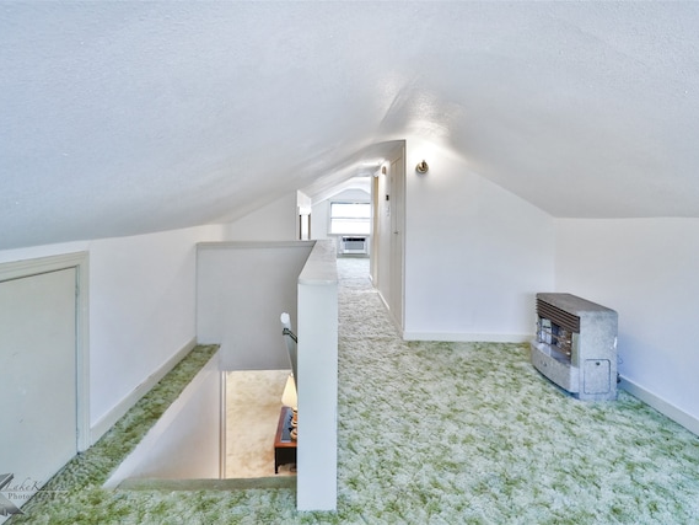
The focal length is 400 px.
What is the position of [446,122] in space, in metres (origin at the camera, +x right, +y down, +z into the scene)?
(0.67, -0.97, 2.73)

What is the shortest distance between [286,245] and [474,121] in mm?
2049

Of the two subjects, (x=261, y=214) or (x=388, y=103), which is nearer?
(x=388, y=103)

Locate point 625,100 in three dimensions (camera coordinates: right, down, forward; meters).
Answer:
(1.03, -0.61, 1.45)

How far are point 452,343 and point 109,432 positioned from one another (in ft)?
8.98

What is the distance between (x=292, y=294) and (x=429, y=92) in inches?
87.2

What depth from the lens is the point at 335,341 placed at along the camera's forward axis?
1.58 m

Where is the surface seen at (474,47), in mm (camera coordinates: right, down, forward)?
(472, -809, 1479)

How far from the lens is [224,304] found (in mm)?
3724

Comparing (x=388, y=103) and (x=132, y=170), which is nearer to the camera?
(x=132, y=170)

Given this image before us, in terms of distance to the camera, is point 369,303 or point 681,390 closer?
point 681,390

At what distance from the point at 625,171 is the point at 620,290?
3.54 ft

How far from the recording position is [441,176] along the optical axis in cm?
370

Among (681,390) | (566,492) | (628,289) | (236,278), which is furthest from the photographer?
(236,278)

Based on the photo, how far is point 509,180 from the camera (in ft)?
10.8

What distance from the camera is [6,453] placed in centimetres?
158

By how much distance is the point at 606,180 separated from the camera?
2257 mm

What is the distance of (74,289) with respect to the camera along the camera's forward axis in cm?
195

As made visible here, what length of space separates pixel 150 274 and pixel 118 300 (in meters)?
0.41

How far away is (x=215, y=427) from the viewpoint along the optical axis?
372cm

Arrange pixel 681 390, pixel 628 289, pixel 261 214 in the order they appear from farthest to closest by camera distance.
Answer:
pixel 261 214 > pixel 628 289 > pixel 681 390

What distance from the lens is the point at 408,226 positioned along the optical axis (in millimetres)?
3762

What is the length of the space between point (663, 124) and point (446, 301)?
2464 millimetres
